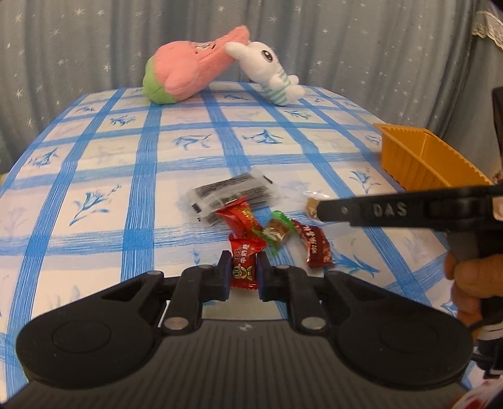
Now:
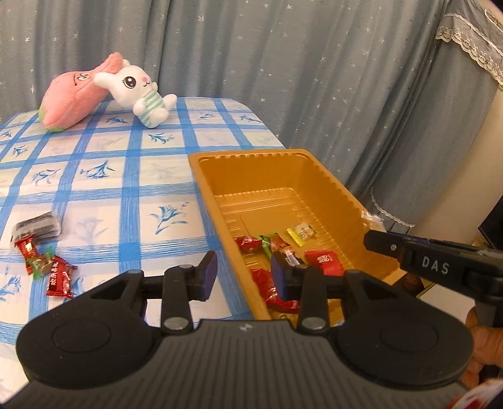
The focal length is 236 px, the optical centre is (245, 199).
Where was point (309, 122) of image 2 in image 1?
[375, 113]
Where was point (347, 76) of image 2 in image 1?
[406, 69]
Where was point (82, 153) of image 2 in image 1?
[225, 121]
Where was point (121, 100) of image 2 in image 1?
[261, 73]
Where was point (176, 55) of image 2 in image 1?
[272, 42]
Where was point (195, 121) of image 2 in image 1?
[313, 103]
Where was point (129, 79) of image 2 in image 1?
[266, 53]
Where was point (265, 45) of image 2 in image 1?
[344, 39]
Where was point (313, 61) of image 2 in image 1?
[380, 55]
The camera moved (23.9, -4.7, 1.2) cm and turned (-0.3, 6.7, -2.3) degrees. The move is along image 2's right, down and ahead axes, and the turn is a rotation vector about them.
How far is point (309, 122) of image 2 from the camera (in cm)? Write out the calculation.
Match in image 1: (375, 113)
Lens distortion: too large to triangulate
Depth ≈ 101.9 cm
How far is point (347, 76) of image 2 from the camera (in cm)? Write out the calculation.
Match in image 1: (406, 69)
Lens distortion: too large to triangulate
Depth ≈ 84.9 cm
